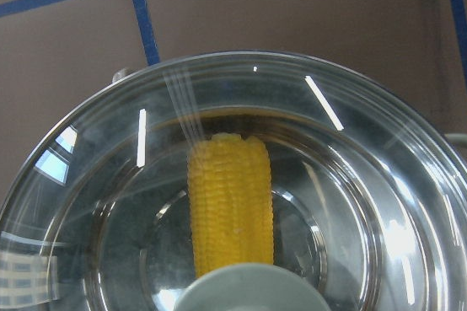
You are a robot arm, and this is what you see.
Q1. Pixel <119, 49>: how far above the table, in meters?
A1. 0.000

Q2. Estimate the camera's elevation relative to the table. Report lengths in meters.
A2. 0.314

